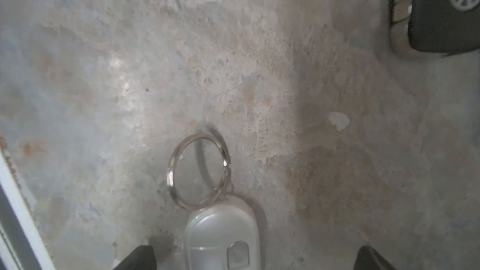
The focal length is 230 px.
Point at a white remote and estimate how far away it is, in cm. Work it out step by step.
Pixel: (221, 234)
Endpoints: (187, 258), (260, 255)
Size in pixels = √((260 - 187)² + (258 - 255)²) = 73 px
Physical size ≈ 3.0 cm
Distance from the camera = focal length · physical size / size in pixels = 230 · 3.0 / 73 = 9.5 cm
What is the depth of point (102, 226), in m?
0.10
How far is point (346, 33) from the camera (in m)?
0.10
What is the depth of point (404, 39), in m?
0.09
